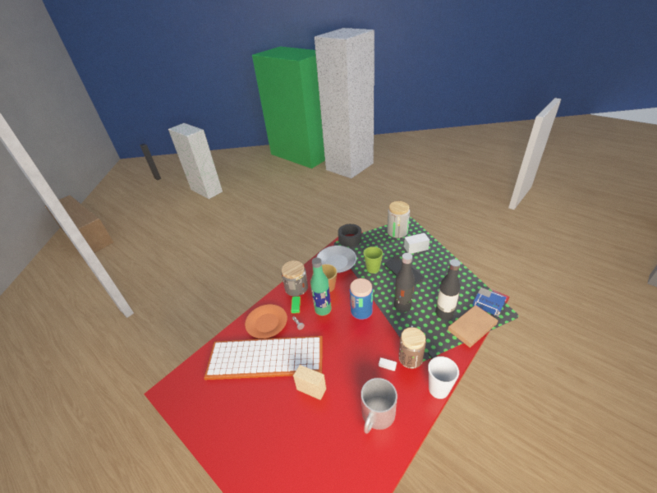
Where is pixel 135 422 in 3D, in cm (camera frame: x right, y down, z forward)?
(-100.1, 91.2, 183.0)

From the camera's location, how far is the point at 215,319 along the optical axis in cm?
231.6

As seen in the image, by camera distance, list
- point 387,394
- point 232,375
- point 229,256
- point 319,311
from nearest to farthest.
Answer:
point 387,394
point 232,375
point 319,311
point 229,256

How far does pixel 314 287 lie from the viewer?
1.148 meters

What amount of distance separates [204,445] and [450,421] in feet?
4.110

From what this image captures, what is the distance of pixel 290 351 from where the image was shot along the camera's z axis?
3.646 feet

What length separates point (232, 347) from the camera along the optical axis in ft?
3.731

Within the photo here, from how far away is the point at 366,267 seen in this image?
4.484ft

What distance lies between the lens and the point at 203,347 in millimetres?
1168

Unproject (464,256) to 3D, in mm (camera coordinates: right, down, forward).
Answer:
(995, 75, 2589)

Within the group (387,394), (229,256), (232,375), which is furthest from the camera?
(229,256)

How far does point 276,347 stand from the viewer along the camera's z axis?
112.5 centimetres

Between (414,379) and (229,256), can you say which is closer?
(414,379)

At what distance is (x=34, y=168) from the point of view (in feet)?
5.570

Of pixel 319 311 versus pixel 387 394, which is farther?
pixel 319 311

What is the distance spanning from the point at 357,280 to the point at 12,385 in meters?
2.231

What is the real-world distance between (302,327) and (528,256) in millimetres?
2044

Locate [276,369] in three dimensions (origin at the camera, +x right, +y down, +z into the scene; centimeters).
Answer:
(-15.7, 37.0, 106.7)

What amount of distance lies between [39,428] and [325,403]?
1797mm

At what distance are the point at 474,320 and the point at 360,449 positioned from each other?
0.536 meters

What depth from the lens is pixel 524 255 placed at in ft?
8.384

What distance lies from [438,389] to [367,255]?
56.9 centimetres

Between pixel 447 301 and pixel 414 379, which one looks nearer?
pixel 414 379
